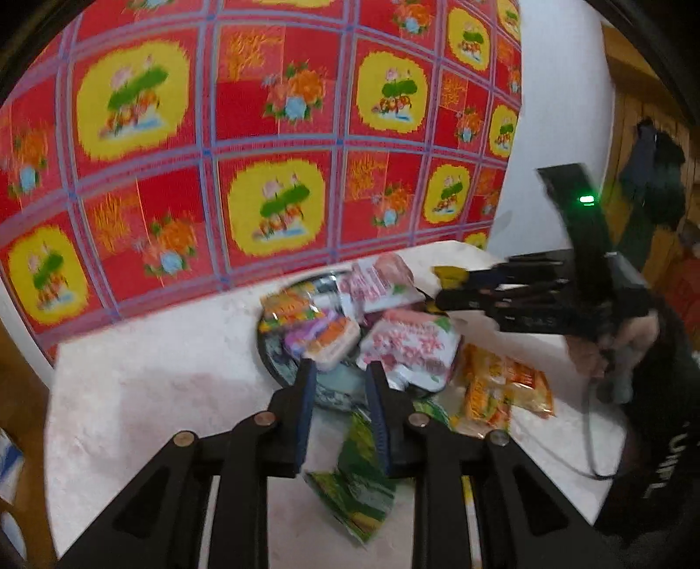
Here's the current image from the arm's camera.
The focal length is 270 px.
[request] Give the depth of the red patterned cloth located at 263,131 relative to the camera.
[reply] about 22.2 centimetres
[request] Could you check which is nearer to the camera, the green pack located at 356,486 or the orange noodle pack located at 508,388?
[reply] the green pack
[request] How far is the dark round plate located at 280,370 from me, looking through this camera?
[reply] about 19.1 centimetres
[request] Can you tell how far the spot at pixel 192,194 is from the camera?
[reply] about 22.3 centimetres
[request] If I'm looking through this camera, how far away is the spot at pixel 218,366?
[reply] about 20.5 centimetres
